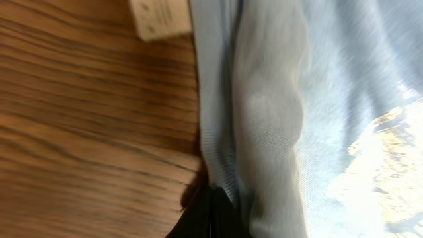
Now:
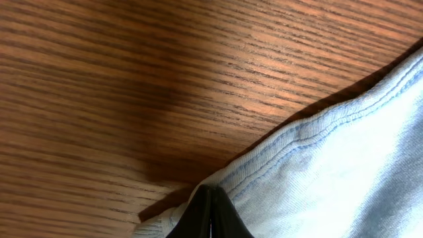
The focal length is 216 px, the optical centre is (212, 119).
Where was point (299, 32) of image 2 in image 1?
out of view
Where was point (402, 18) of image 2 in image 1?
out of view
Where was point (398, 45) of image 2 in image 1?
out of view
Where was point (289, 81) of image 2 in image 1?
out of view
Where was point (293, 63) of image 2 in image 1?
out of view
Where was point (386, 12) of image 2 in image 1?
out of view
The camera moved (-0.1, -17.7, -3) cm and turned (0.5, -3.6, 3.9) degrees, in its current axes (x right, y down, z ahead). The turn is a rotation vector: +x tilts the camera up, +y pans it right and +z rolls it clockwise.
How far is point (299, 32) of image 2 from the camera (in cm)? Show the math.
Match in image 1: out of view, so can't triangulate
Depth by eye ≈ 8.3 cm
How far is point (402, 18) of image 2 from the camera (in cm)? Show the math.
Match in image 1: out of view, so can't triangulate
Depth by eye ≈ 8.5 cm
